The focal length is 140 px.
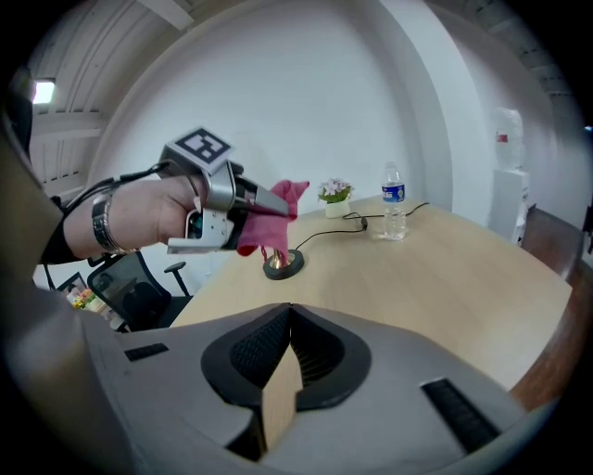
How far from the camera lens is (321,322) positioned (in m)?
0.078

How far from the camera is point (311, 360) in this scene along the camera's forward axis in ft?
0.255

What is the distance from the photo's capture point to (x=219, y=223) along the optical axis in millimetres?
139

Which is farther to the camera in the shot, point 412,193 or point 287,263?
point 412,193

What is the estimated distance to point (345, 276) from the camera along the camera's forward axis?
330 millimetres

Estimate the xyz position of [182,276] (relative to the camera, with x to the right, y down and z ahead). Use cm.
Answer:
(-132.6, 50.2, 134.8)

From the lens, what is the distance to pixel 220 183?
0.417 feet

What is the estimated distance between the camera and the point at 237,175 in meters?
0.162

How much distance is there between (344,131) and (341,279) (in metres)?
0.920

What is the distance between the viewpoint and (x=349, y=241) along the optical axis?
470 millimetres

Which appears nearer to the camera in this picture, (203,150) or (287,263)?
(203,150)

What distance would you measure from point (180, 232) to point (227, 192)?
0.063 m

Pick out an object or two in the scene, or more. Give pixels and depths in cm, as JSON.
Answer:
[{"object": "cloth", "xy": [270, 228], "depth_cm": 18.7}]

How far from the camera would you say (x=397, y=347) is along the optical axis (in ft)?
0.151

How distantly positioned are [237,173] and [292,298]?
0.285 metres

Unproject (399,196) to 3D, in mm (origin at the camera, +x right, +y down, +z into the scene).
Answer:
(291, -106, 326)

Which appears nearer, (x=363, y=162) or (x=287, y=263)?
(x=287, y=263)

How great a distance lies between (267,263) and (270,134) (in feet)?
2.775
